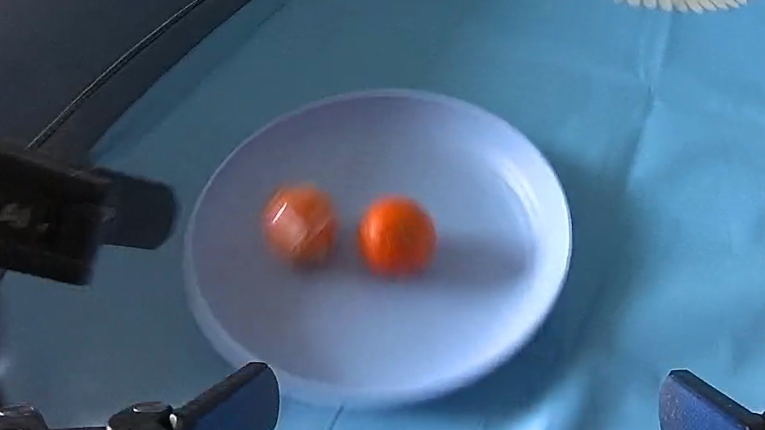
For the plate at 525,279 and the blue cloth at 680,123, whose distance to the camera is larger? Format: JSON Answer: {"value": "blue cloth"}
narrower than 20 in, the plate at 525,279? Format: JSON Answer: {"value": true}
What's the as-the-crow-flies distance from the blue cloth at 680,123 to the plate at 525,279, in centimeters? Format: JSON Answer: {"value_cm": 16.9}
